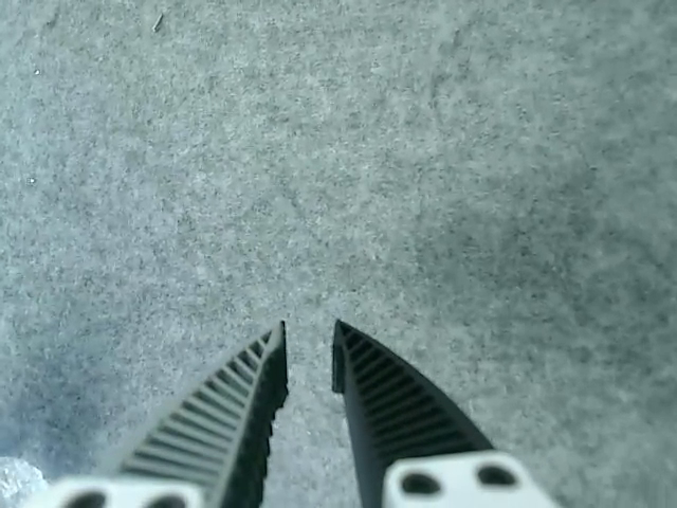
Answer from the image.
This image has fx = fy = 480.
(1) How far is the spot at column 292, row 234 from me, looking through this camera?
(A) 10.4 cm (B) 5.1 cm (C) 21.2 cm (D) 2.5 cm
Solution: C
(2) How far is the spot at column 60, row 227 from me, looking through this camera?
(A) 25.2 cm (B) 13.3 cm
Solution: A
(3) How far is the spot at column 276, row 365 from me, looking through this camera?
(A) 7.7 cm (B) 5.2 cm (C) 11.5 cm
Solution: C
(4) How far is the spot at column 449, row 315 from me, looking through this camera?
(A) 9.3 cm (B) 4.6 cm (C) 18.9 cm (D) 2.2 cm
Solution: C
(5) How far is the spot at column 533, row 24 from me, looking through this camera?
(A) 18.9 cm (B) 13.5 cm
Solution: A
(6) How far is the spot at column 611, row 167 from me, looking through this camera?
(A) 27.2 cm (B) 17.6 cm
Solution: B
